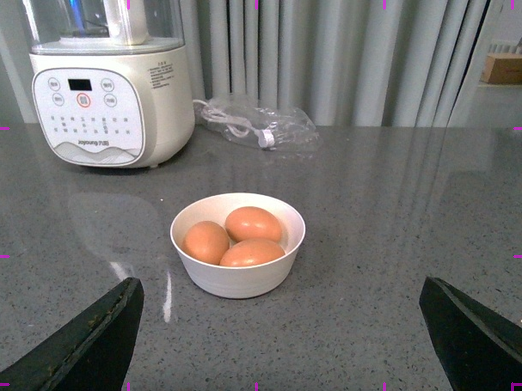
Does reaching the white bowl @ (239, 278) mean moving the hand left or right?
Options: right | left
left

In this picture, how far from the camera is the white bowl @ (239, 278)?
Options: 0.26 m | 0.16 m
0.26 m

